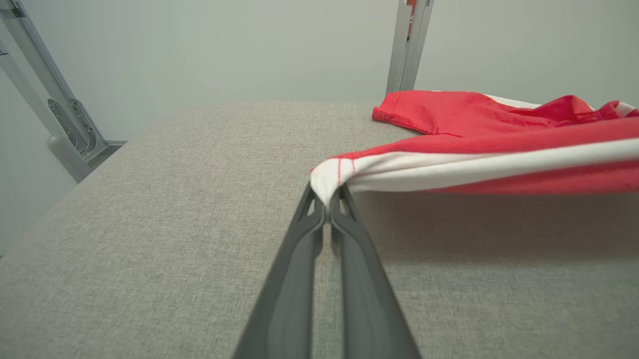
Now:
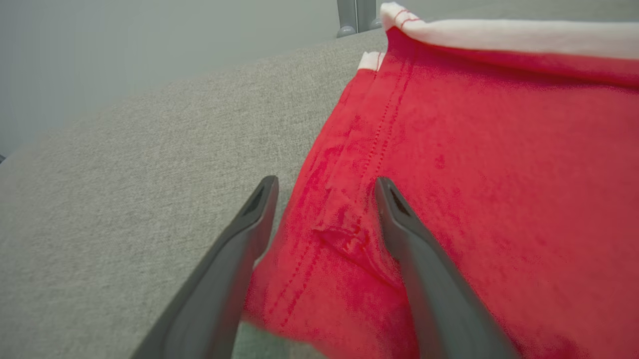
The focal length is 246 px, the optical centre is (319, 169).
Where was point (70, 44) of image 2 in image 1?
[189, 61]
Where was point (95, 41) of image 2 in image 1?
[208, 64]
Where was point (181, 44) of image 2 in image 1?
[266, 82]
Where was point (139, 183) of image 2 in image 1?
[293, 137]
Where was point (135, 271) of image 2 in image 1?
[304, 165]
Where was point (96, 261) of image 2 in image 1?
[279, 160]
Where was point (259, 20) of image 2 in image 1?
[326, 81]
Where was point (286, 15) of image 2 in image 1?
[345, 82]
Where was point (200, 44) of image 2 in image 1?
[280, 86]
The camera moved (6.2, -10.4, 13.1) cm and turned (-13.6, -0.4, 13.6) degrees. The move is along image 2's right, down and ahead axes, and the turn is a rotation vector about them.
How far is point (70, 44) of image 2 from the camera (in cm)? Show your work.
In image 1: (189, 61)
Lens distortion: too large to triangulate
Estimated depth ≈ 45.3 cm
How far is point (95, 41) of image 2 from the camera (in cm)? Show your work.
In image 1: (208, 64)
Lens distortion: too large to triangulate
Estimated depth ≈ 45.6 cm
